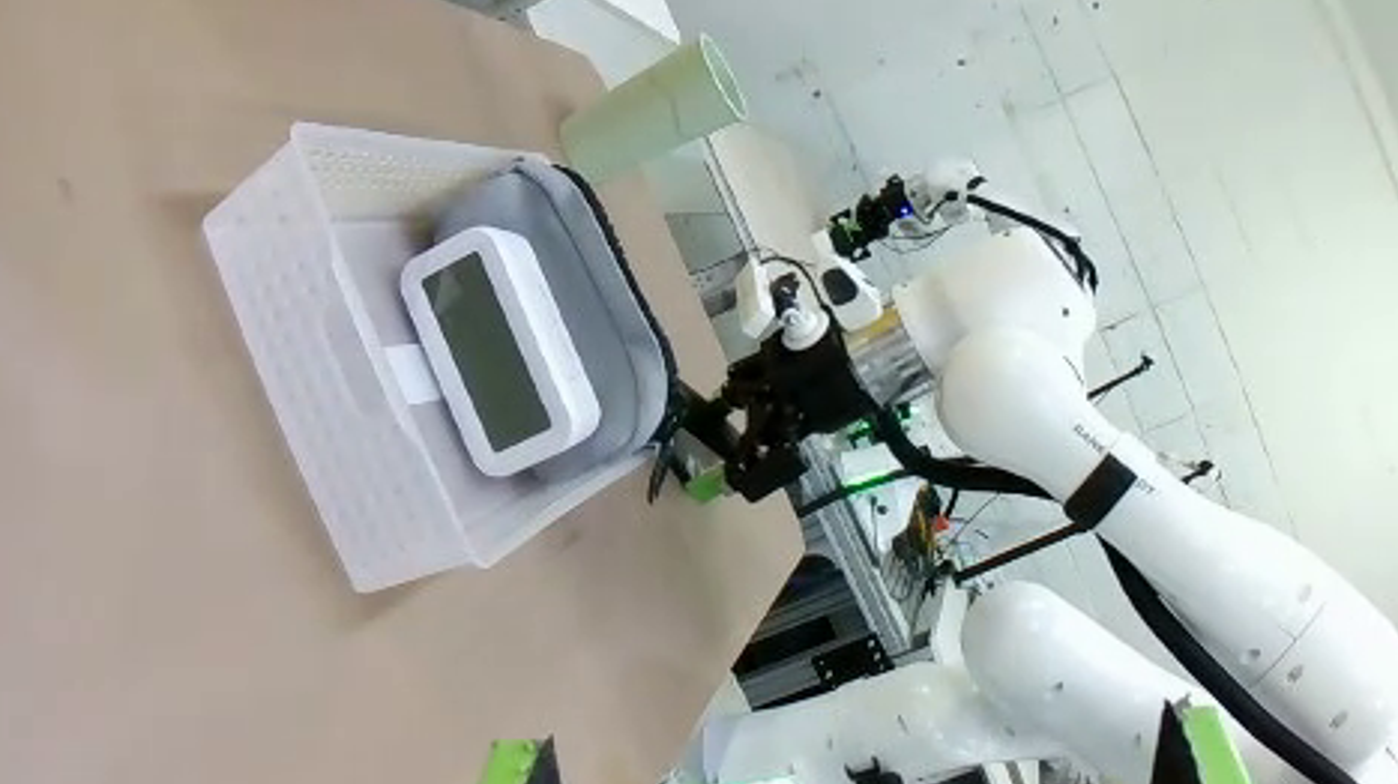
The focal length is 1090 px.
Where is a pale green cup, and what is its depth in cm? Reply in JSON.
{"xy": [660, 106], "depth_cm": 93.5}
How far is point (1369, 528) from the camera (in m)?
3.296
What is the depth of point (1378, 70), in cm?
292.2
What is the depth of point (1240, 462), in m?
3.367
